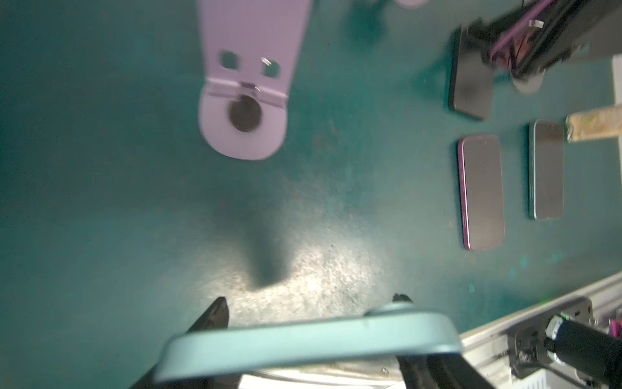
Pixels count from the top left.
Of the two, the spot at pixel <355, 114> and the spot at pixel <193, 118>, the one nearest the camera is the spot at pixel <193, 118>.
In this image, the depth of the spot at pixel <419, 153> is roughly 0.28 meters.
The range from the camera to the spot at pixel <68, 161> is 0.18 meters.
The distance between the lens and the spot at pixel <93, 156> is 0.18 meters.
Between the spot at pixel <135, 176> and the spot at pixel <355, 114>, the distance is 0.23 meters.
Along the camera's viewing axis, the spot at pixel <135, 176> is 0.19 meters out.
The z-distance from the camera to the spot at pixel <403, 120> is 0.28 meters.
